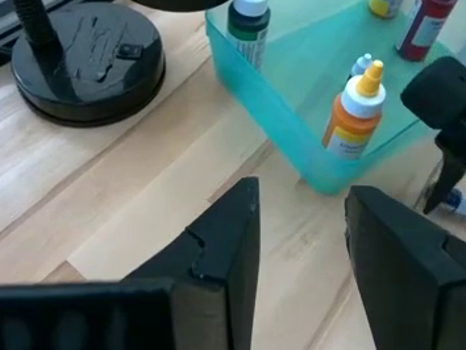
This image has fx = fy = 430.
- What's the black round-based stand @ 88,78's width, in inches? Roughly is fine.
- approx. 5 inches
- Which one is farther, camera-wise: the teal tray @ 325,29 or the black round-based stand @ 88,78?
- the teal tray
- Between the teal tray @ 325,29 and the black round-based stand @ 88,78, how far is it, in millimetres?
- approx. 242 millimetres
